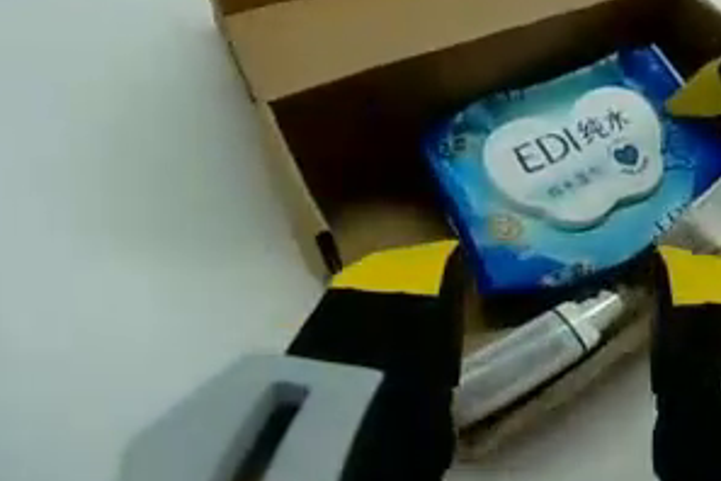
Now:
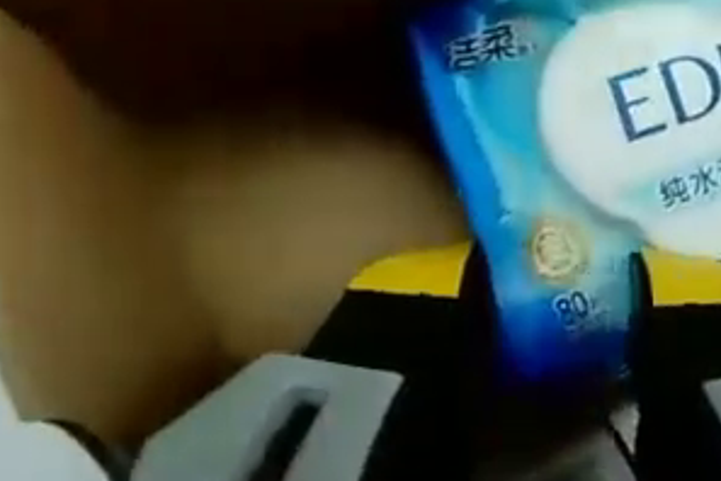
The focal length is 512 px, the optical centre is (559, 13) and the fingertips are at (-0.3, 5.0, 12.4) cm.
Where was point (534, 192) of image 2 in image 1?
[487, 202]
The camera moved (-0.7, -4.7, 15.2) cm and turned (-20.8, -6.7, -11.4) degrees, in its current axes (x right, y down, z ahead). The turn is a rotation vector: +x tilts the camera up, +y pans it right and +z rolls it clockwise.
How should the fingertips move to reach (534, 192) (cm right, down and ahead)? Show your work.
Same point in image 1: (487, 202)
Lens distortion: small
Corrected for the turn = (487, 202) rotated by (20.8, 6.7, 11.4) degrees = (534, -3)
Parallax in y = -3 - 192 = -195 px
Pixels from centre = -3 - 13 = -16 px
Depth = (focal length * move down - pixels from centre * move ahead) / parallax = (512 * (-4.7) - (-16) * 15.2) / (-195) = (-2406.4 - (-243.2)) / (-195) = -2163.2 / (-195) = 11.1 cm
Right of the camera ≈ -0.6 cm
Down from the camera ≈ 4.1 cm
From the fingertips = (right, down, depth) - fingertips = (-0.6, 4.1, 11.1) - (-0.3, 5.0, 12.4) = (-0.3, -0.9, -1.3) cm
Is that point where the fingertips would close? yes
